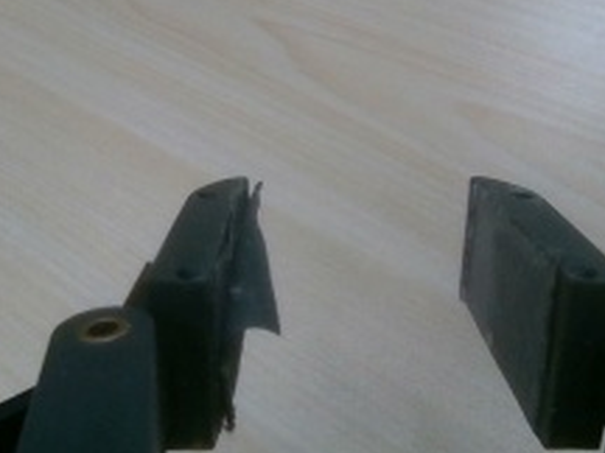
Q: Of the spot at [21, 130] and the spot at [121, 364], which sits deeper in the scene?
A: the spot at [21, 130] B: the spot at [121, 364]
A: A: the spot at [21, 130]
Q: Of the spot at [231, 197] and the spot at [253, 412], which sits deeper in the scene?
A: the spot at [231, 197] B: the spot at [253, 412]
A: B: the spot at [253, 412]
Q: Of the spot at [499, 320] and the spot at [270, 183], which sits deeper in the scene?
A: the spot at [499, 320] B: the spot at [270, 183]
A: B: the spot at [270, 183]
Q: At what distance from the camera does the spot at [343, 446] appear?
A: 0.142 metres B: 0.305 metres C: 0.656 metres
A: A: 0.142 metres
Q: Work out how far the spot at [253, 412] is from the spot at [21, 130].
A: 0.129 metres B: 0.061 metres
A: A: 0.129 metres
